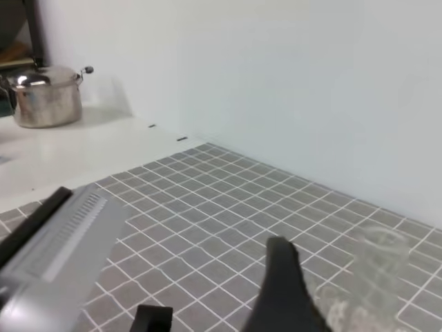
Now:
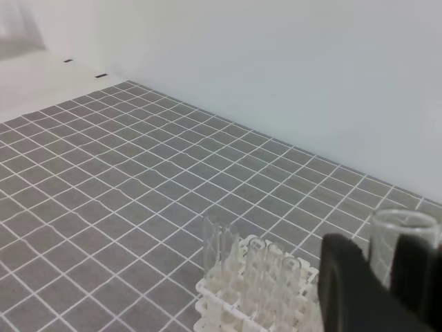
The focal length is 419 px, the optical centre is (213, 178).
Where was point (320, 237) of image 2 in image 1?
[421, 307]
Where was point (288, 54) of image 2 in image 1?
[372, 113]
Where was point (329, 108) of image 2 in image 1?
[420, 167]
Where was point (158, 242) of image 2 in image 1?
[244, 304]
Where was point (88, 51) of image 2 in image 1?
[172, 117]
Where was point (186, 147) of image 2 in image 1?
[267, 207]
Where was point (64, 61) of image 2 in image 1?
[148, 127]
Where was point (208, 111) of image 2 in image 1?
[287, 170]
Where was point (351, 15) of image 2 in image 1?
[440, 74]
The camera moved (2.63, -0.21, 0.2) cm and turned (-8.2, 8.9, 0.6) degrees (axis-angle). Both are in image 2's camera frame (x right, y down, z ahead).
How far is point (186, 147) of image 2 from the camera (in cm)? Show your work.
In image 1: (267, 207)
Lens distortion: small
Without the rotation = (267, 207) rotated by (8.2, -8.9, -0.6) degrees = (201, 147)
Parallax in x = 201 - 186 = 15 px
Pixels from centre = 201 - 213 = -12 px
Depth = (focal length × move right - pixels from centre × move ahead) / parallax = (419 × 2.63 - (-12) × 0.2) / 15 = (1101.97 - (-2.4)) / 15 = 1104.37 / 15 = 73.6 cm
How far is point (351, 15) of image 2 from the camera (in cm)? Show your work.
In image 1: (440, 74)
Lens distortion: small
Without the rotation = (440, 74) rotated by (8.2, -8.9, -0.6) degrees = (368, 15)
Parallax in x = 368 - 351 = 17 px
Pixels from centre = 368 - 213 = 155 px
Depth = (focal length × move right - pixels from centre × move ahead) / parallax = (419 × 2.63 - 155 × 0.2) / 17 = (1101.97 - 31) / 17 = 1070.97 / 17 = 63.0 cm
